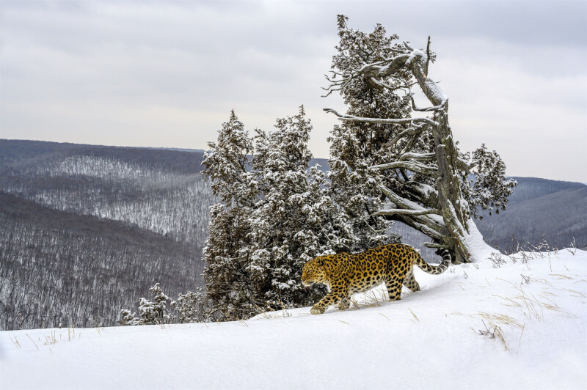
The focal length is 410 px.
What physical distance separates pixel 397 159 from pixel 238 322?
13.7m

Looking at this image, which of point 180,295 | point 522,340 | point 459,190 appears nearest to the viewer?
point 522,340

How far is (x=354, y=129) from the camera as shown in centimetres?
1881

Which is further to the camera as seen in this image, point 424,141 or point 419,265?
point 424,141

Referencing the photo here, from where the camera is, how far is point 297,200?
15.4m

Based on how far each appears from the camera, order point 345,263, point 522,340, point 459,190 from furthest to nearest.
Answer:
point 459,190 → point 345,263 → point 522,340

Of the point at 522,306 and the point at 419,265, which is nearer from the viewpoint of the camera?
the point at 522,306

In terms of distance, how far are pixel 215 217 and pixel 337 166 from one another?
584 centimetres

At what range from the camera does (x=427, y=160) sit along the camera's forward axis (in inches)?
644

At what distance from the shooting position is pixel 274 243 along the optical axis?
640 inches

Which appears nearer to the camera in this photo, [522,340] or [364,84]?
[522,340]

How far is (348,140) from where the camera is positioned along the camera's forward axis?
16.8 m

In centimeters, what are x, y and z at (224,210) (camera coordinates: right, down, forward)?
(-310, 71, 1870)

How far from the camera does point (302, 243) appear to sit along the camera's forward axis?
50.5 feet

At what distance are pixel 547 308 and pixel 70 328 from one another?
6003mm

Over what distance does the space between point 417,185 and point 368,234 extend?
327cm

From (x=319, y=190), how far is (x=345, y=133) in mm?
2530

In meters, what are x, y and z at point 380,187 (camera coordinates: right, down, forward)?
(3.33, -0.30, 15.84)

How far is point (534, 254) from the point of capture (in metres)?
7.81

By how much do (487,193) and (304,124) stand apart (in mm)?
9193

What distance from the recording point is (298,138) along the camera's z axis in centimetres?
1762

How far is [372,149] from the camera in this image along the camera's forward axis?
18516 mm

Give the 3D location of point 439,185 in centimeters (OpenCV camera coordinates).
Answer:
(508, -32, 1435)
